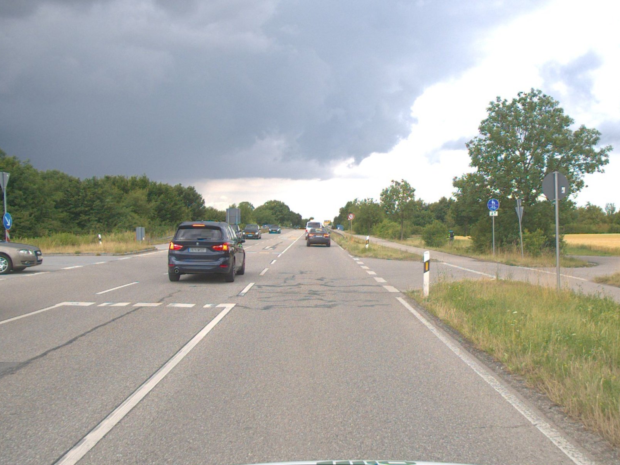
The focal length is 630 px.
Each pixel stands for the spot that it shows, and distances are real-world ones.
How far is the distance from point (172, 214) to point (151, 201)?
3479mm

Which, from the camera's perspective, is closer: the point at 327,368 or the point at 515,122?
the point at 327,368

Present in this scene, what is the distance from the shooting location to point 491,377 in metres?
6.51

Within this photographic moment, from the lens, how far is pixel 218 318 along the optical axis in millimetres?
10579

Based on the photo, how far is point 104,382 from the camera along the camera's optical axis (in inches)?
249

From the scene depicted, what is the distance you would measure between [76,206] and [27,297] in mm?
47991

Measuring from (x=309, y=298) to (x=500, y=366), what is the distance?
6.98 metres

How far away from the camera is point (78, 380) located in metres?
6.39

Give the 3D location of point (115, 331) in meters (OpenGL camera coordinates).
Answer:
(-2.82, -1.38, -9.22)

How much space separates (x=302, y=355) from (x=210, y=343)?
1.44m

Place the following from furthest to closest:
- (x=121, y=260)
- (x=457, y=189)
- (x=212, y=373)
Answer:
(x=457, y=189) → (x=121, y=260) → (x=212, y=373)

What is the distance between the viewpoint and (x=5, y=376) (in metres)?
6.55

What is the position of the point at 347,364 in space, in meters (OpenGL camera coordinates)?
(0.43, -1.43, -7.12)

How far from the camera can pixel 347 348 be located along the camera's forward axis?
8126 mm

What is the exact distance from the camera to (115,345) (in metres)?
8.22

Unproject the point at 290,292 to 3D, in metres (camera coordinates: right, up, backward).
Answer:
(-0.45, -1.36, -14.88)

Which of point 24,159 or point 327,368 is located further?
point 24,159

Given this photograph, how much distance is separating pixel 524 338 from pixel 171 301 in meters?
7.76

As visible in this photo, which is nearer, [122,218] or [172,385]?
[172,385]

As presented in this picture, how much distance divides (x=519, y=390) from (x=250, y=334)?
14.0ft

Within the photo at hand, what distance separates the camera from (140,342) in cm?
847

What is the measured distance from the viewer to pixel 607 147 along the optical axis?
3312cm

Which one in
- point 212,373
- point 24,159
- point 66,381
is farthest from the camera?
point 24,159
